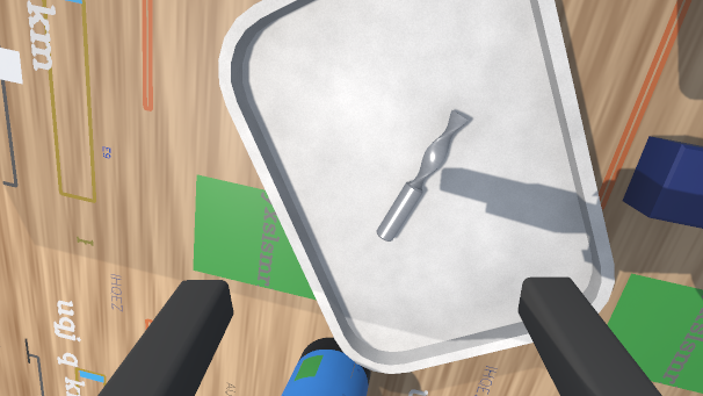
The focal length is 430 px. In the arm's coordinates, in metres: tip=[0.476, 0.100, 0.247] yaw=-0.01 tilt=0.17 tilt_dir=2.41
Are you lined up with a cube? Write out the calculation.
Cube: at (685, 184)
Going straight down, the gripper lands at: (408, 174)
Gap right in the picture ~ 0.129 m
Gap up in the picture ~ 0.003 m
Picture right, in the arm's axes = (cos(yaw), sin(yaw)) = (cos(-0.01), sin(-0.01)) = (1.000, -0.010)
Picture up, in the arm's axes = (-sin(yaw), cos(yaw)) = (0.010, 1.000)
Move = gap right * picture right + gap up * picture up = 0.129 * (1.000, -0.010) + 0.003 * (0.010, 1.000) = (0.129, 0.002) m
Goal = tip + move = (0.476, 0.100) + (0.129, 0.002) = (0.605, 0.102) m
Length of the move = sqrt(0.129**2 + 0.002**2) = 0.129 m
Lined up (within 0.02 m)? 0.129 >= 0.02, so no
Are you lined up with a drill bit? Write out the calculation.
Drill bit: at (415, 186)
Going straight down, the gripper lands at: (408, 174)
Gap right in the picture ~ 0.005 m
Gap up in the picture ~ -0.005 m
Picture right, in the arm's axes = (cos(yaw), sin(yaw)) = (cos(-0.01), sin(-0.01)) = (1.000, -0.010)
Picture up, in the arm's axes = (-sin(yaw), cos(yaw)) = (0.010, 1.000)
Move = gap right * picture right + gap up * picture up = 0.005 * (1.000, -0.010) + (-0.005) * (0.010, 1.000) = (0.005, -0.005) m
Goal = tip + move = (0.476, 0.100) + (0.005, -0.005) = (0.481, 0.095) m
Length of the move = sqrt(0.005**2 + (-0.005)**2) = 0.007 m
Lined up (within 0.02 m)? 0.007 < 0.02, so yes
